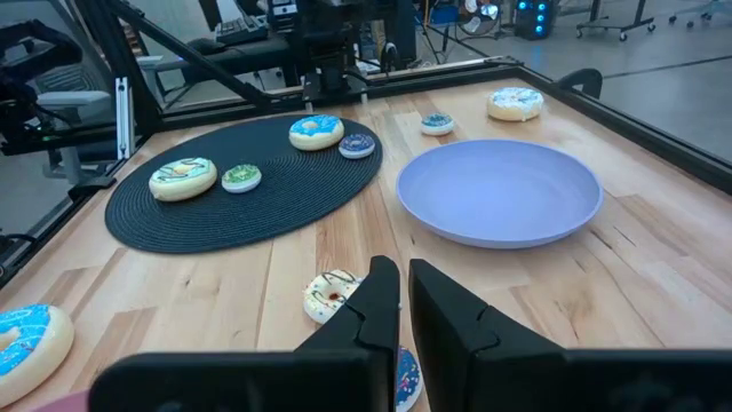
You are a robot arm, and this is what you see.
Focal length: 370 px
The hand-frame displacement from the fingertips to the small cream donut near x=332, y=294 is 38 mm to the left, 106 mm down and 150 mm forward.
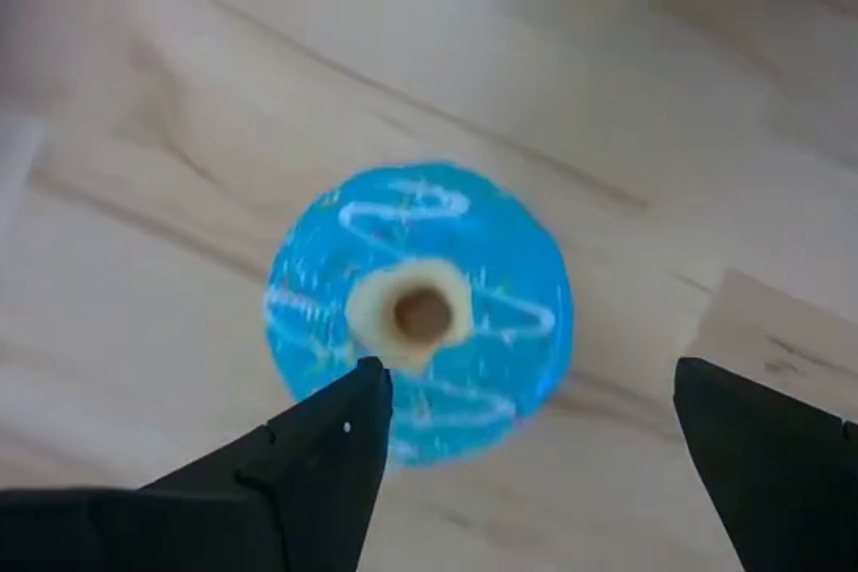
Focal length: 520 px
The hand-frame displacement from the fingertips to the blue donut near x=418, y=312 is 29 mm to the left, 1 mm up and 34 mm forward.
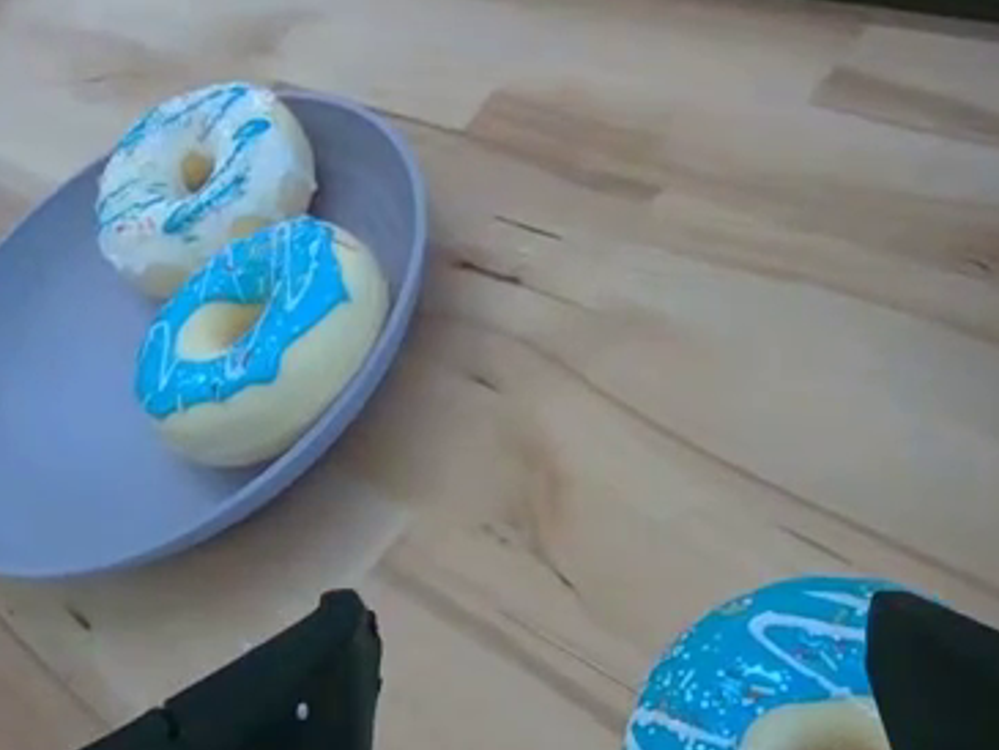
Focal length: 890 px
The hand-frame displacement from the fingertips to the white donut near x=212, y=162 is 124 mm to the left, 50 mm up and 227 mm forward.
